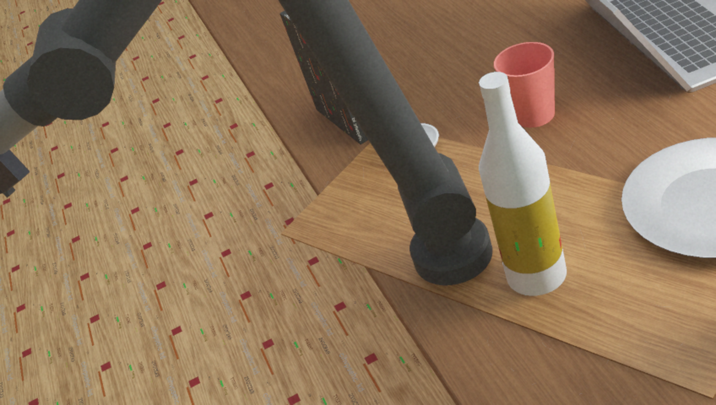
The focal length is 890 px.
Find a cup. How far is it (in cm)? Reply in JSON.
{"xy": [532, 86], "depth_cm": 130.2}
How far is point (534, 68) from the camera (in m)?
1.369
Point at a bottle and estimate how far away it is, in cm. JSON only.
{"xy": [519, 197], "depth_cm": 100.4}
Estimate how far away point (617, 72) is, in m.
1.405
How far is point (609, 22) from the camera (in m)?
1.507
